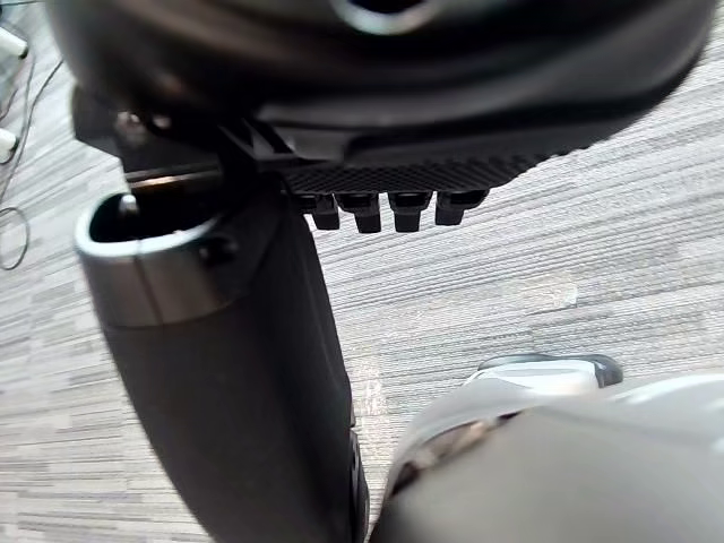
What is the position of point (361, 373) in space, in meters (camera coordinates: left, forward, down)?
(0.015, 0.681, 0.193)

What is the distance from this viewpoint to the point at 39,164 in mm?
1063

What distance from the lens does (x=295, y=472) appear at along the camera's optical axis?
6.1 centimetres

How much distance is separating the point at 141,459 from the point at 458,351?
2.710ft

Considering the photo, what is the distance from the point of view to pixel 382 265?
677 mm

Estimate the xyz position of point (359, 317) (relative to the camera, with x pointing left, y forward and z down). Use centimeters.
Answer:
(2.0, 68.8, 8.1)

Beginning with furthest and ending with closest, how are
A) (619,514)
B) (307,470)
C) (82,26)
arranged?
(619,514) > (307,470) > (82,26)

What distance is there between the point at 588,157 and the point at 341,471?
2.190ft

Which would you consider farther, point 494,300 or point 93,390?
point 93,390

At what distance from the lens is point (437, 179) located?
0.263 ft

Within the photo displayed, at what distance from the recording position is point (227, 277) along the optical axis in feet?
0.162

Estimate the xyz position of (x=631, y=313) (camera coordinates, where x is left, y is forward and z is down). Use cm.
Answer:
(-41.4, 53.7, 5.7)

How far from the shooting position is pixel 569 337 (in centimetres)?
56.3

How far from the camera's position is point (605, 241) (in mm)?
554

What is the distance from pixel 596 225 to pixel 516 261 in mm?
134

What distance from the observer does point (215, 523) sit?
0.199 ft

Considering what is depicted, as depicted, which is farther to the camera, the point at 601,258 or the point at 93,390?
the point at 93,390

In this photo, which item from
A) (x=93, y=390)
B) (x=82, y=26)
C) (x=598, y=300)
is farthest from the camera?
(x=93, y=390)

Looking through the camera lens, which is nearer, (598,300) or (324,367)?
(324,367)

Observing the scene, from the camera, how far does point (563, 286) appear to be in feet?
1.870

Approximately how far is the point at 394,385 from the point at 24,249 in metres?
1.237

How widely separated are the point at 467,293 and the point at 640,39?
1.950 feet

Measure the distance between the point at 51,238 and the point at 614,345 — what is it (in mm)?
1443
